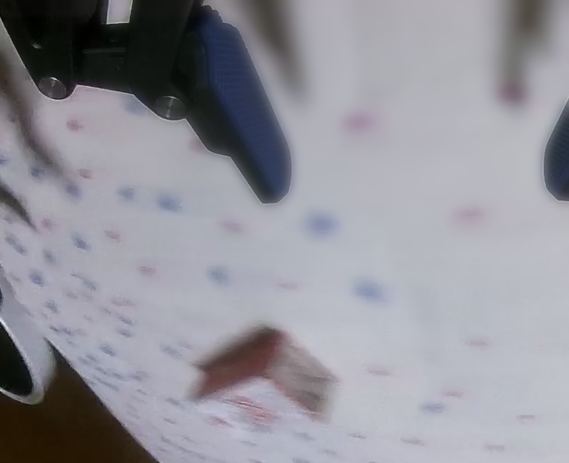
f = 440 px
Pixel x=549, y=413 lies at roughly 0.218 m from the camera.
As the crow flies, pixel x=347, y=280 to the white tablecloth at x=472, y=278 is 0.060 m.
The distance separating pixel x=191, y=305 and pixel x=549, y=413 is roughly 0.230 m.
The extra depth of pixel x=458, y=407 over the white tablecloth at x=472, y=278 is 0.051 m.
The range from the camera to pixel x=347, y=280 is 0.214 m.
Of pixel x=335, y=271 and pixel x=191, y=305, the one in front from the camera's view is pixel x=335, y=271.
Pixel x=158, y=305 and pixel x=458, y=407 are 0.198 m apart.
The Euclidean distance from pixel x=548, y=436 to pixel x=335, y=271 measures 0.184 m.
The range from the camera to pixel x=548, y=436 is 0.230 m.
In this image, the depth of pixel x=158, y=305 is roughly 0.274 m.
